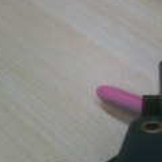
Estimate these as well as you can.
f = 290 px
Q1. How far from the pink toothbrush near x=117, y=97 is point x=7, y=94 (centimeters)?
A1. 6 cm.

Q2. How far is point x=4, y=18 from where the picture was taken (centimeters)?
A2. 20 cm.

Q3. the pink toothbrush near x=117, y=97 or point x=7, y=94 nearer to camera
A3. The pink toothbrush near x=117, y=97.

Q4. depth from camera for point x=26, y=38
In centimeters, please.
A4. 18 cm.

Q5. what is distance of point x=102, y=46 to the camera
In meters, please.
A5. 0.17 m.

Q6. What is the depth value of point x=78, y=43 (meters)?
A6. 0.17 m.

